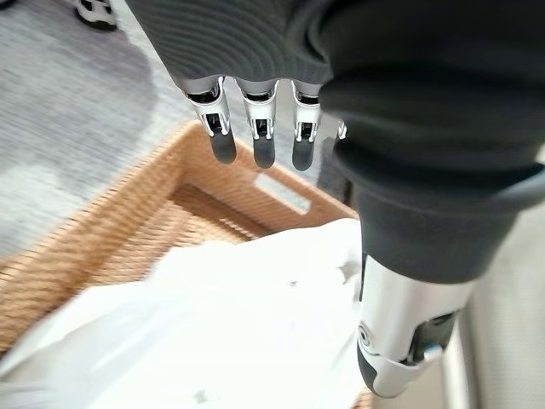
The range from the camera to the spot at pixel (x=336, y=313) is 23.1 cm.
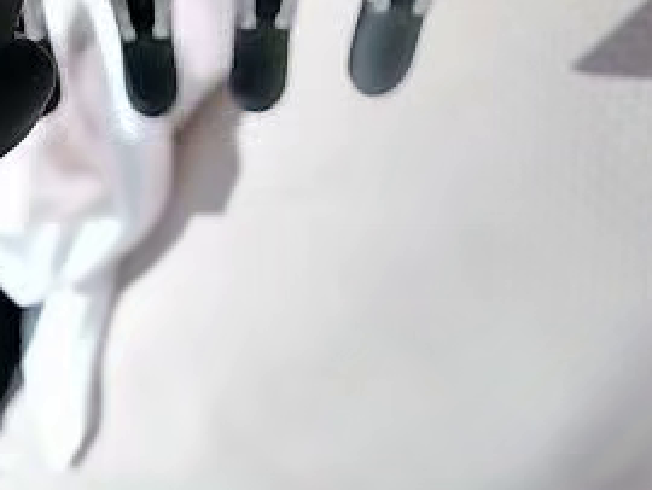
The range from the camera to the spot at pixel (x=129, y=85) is 16.4 cm.
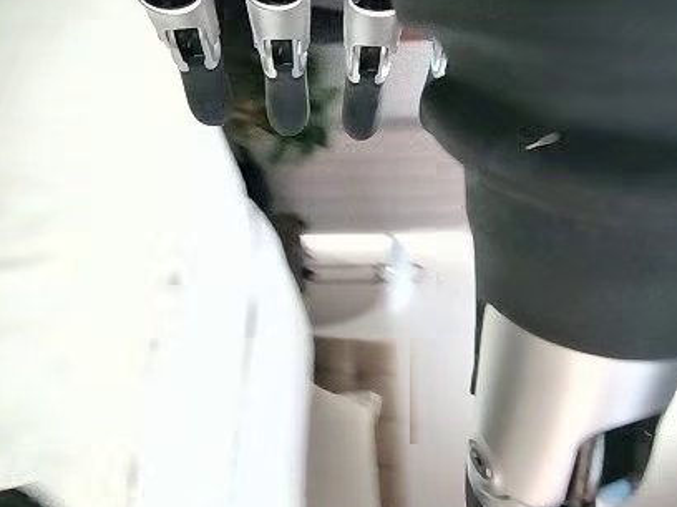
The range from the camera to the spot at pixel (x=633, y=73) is 5.1 cm.
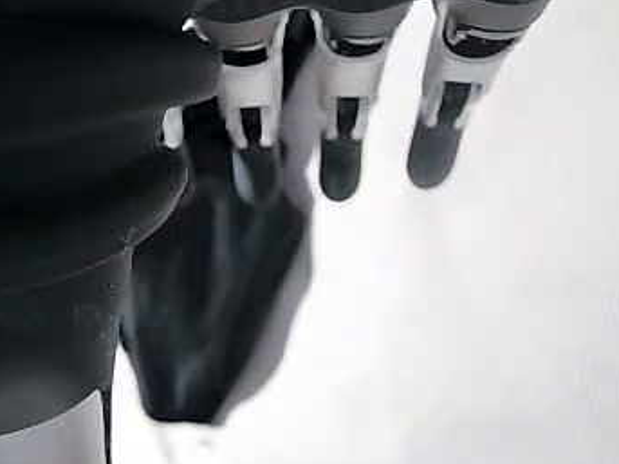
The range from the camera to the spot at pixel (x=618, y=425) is 23.0 cm.
